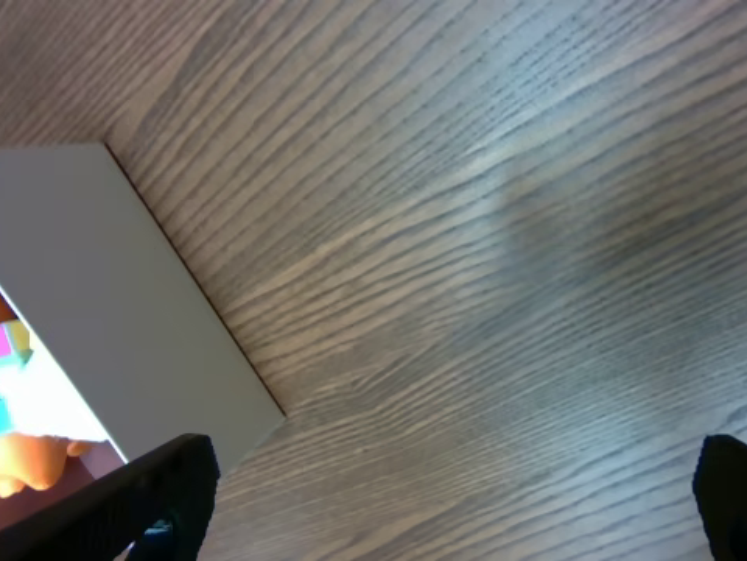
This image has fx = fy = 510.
- Align with the orange toy at (14, 460): left or right? Reply in plain English.
- Confirmed: left.
- Still short of the orange toy at (14, 460) after the jaws advance 6.1 centimetres straight ahead?
- Yes
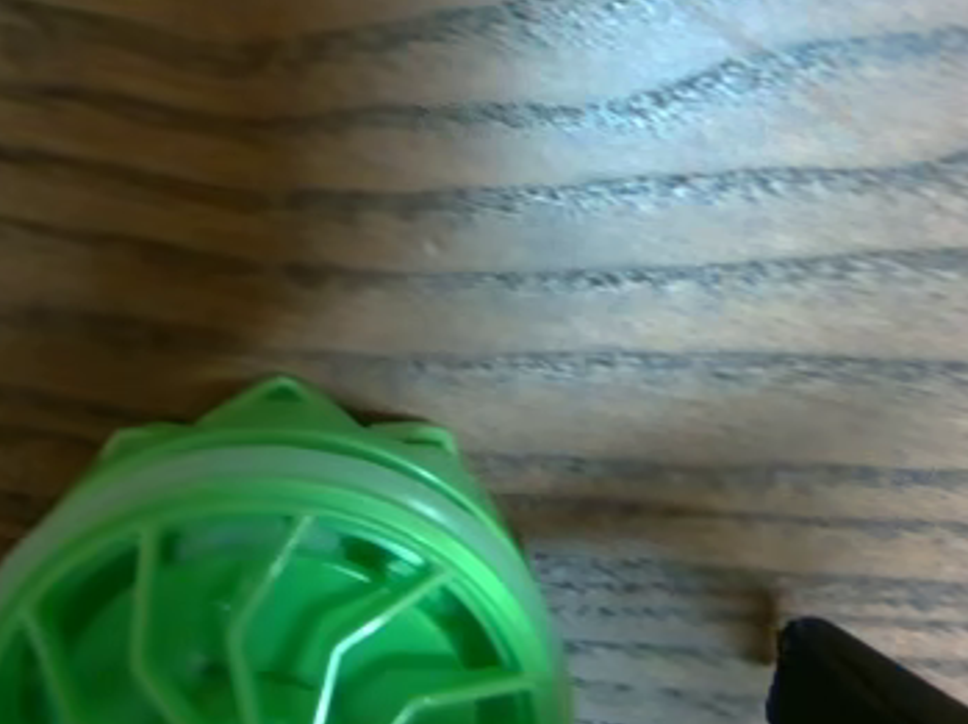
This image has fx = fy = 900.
- Align with the green toy at (262, 650): left or right? Reply in plain English.
- Confirmed: left.
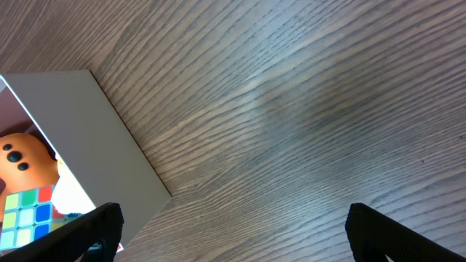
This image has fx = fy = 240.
- Align with the orange toy at (28, 166): left or right? Reply in plain English.
- Confirmed: left.
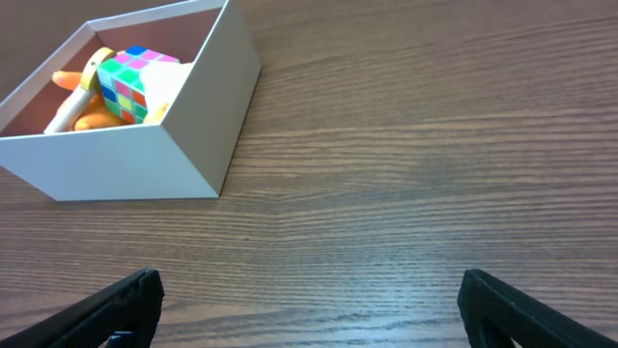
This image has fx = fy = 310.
- Align with the cube at (119, 69): left or right? Reply in plain English.
- Confirmed: left.
